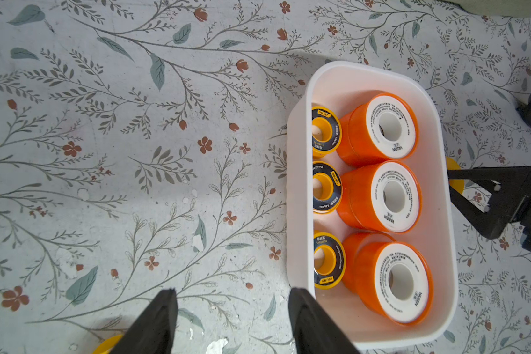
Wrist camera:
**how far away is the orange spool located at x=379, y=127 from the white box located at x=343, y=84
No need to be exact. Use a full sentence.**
Going straight from the white box located at x=343, y=84 to the orange spool located at x=379, y=127 covers 6 centimetres.

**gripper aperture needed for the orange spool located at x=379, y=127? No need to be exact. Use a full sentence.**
The orange spool located at x=379, y=127 is approximately 8 centimetres in width.

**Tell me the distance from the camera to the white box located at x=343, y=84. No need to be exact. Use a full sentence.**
Seen from the camera, the white box located at x=343, y=84 lies at a depth of 24 centimetres.

